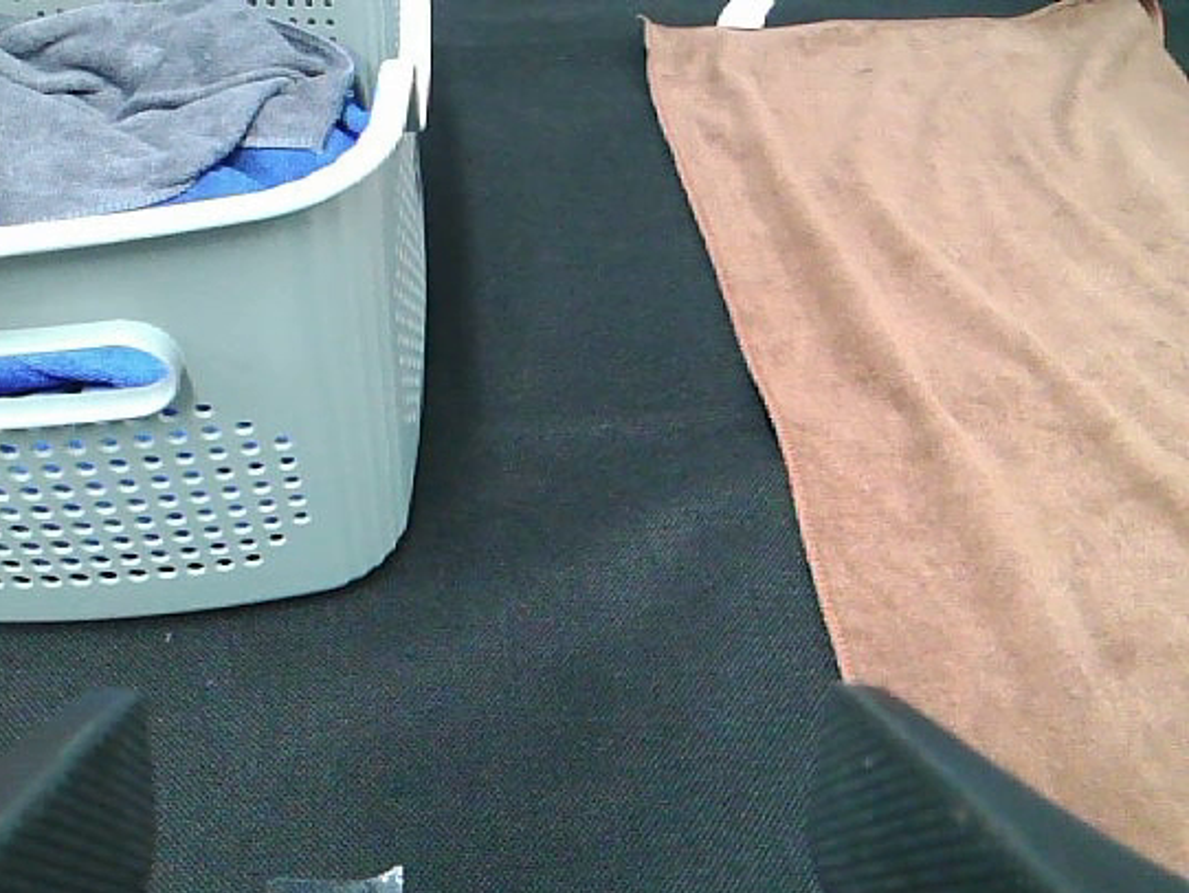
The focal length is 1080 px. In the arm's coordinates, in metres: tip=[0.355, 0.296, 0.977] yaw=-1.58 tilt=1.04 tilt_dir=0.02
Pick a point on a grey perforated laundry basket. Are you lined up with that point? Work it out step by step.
Grey perforated laundry basket: pixel (249, 478)
Where the gripper would land if lowered straight down: below the image
Gap right in the image: about -0.080 m
Gap up in the image: about 0.171 m
Image right, in the arm's axes = (cos(yaw), sin(yaw)) = (cos(-1.58), sin(-1.58)) = (-0.009, -1.000)
Image up, in the arm's axes = (-sin(yaw), cos(yaw)) = (1.000, -0.009)
Move = gap right * image right + gap up * image up = -0.080 * (-0.009, -1.000) + 0.171 * (1.000, -0.009) = (0.172, 0.078) m
Target = tip + move = (0.355, 0.296) + (0.172, 0.078) = (0.527, 0.374) m
Distance to move = sqrt(0.172^2 + 0.078^2) = 0.189 m
Lined up (within 0.02 m)? 0.189 >= 0.02, so no
